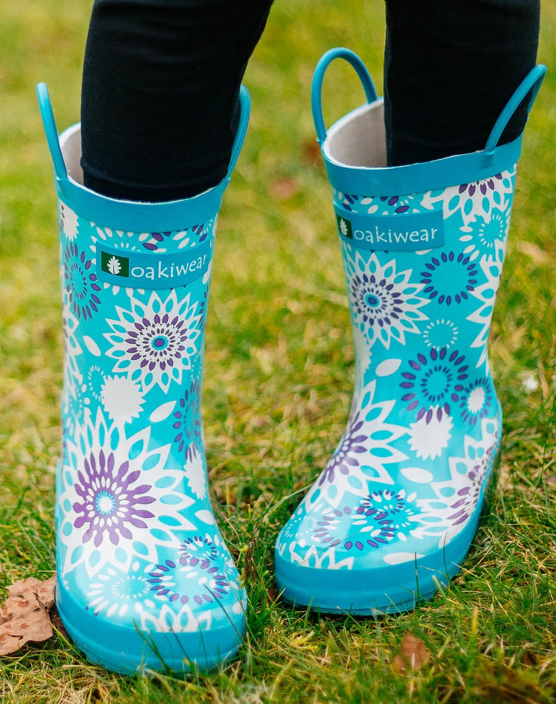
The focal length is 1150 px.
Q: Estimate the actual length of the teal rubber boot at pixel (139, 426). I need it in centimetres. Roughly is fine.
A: It's about 30 centimetres long.
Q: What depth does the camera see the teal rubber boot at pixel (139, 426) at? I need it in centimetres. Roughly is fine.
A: It's about 59 centimetres away.
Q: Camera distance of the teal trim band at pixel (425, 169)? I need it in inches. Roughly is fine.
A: Close to 23 inches.
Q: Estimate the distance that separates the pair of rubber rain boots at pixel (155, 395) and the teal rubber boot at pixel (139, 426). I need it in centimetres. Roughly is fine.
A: About 2 centimetres.
